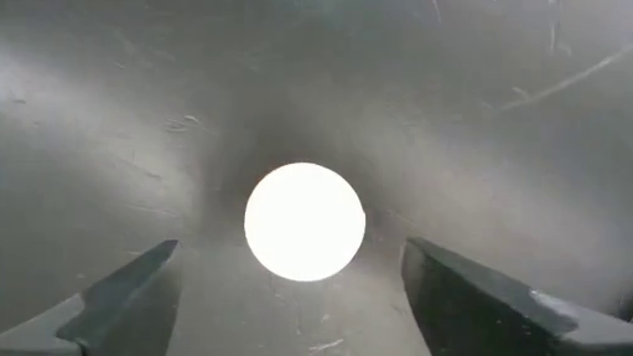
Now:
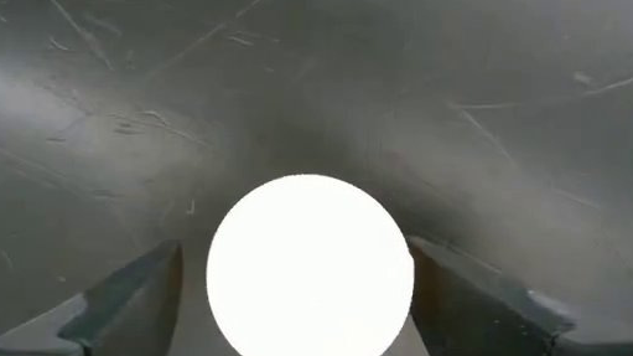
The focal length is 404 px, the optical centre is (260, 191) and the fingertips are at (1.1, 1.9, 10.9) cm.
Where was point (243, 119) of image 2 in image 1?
[251, 122]
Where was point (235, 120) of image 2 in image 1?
[245, 123]
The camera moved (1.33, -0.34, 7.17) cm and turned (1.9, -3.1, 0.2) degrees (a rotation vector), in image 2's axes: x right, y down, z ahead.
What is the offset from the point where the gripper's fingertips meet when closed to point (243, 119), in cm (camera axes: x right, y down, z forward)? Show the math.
Same point in image 1: (251, 122)
Lens distortion: small
With the camera's turn undone = (251, 122) rotated by (-1.9, 3.1, -0.2) degrees = (273, 136)
Parallax in x = 273 − 243 = 30 px
Pixels from centre = 273 − 260 = 13 px
Depth = (focal length × move right − pixels from centre × move ahead) ÷ parallax = (404 × 1.33 − 13 × 7.17) ÷ 30 = (537.32 − 93.21) ÷ 30 = 444.11 ÷ 30 = 14.8 cm
Right of the camera = (x − centre x) × depth ÷ focal length = (243 − 260) × 14.8 ÷ 404 = -0.6 cm
Down from the camera = (y − centre y) × depth ÷ focal length = (119 − 191) × 14.8 ÷ 404 = -2.6 cm
Offset = (right, down, depth) − fingertips = (-0.6, -2.6, 14.8) − (1.1, 1.9, 10.9) = (-1.7, -4.5, 3.9) cm
Is that point where the fingertips would close? no
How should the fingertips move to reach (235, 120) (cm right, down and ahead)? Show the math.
Same point in image 1: (245, 123)
Lens distortion: small
With the camera's turn undone = (245, 123) rotated by (-1.9, 3.1, -0.2) degrees = (267, 137)
Parallax in x = 267 − 235 = 32 px
Pixels from centre = 267 − 260 = 7 px
Depth = (focal length × move right − pixels from centre × move ahead) ÷ parallax = (404 × 1.33 − 7 × 7.17) ÷ 32 = (537.32 − 50.19) ÷ 32 = 487.13 ÷ 32 = 15.2 cm
Right of the camera = (x − centre x) × depth ÷ focal length = (235 − 260) × 15.2 ÷ 404 = -0.9 cm
Down from the camera = (y − centre y) × depth ÷ focal length = (120 − 191) × 15.2 ÷ 404 = -2.7 cm
Offset = (right, down, depth) − fingertips = (-0.9, -2.7, 15.2) − (1.1, 1.9, 10.9) = (-2.0, -4.6, 4.3) cm
Is that point where the fingertips would close? no
